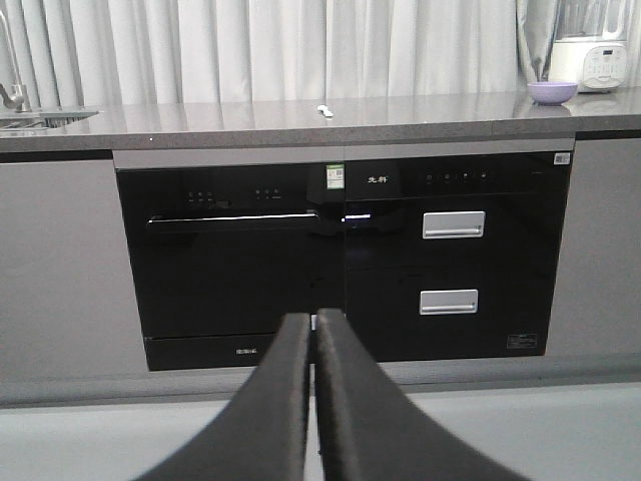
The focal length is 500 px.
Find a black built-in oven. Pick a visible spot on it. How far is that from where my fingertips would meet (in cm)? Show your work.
Where the fingertips would meet: pixel (310, 346), depth ≈ 12.0 cm
Black built-in oven: pixel (435, 250), depth ≈ 138.4 cm
Forward = object depth − fingertip depth = 138.4 − 12.0 = 126.4 cm
Right of the fingertips ≈ 34.5 cm
Down from the fingertips ≈ 4.9 cm
Distance = √(forward² + right² + down²) = √(126.4² + 34.5² + 4.9²) = 131.1 cm
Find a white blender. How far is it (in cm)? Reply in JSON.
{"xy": [588, 47], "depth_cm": 160.5}
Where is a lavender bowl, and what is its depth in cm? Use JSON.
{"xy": [546, 92], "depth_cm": 141.0}
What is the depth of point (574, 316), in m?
1.467
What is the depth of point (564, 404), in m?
1.472
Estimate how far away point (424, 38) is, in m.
1.804
